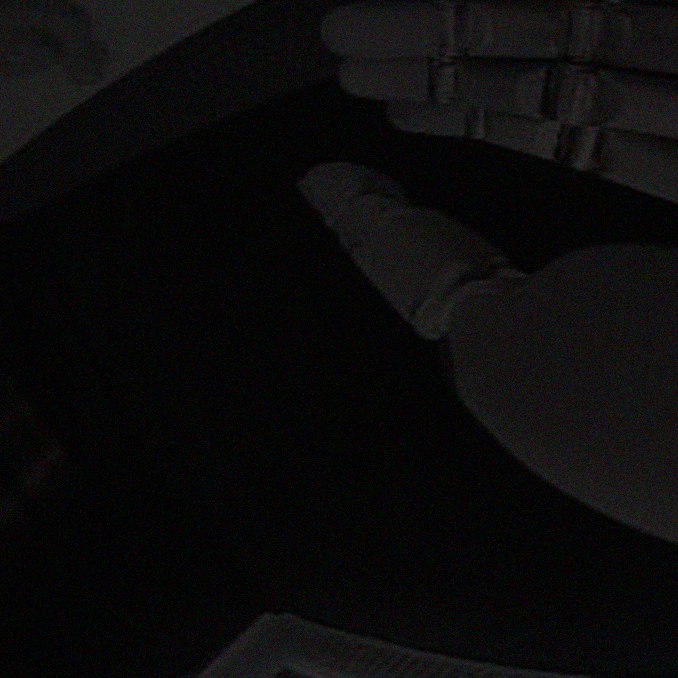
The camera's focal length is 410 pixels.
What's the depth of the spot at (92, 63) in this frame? roughly 18.0 cm
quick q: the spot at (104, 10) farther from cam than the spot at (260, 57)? no
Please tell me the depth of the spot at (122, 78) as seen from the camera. roughly 23.8 cm
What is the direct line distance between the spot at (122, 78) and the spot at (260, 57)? roughly 8.3 cm
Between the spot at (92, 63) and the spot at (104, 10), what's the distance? roughly 3.2 cm
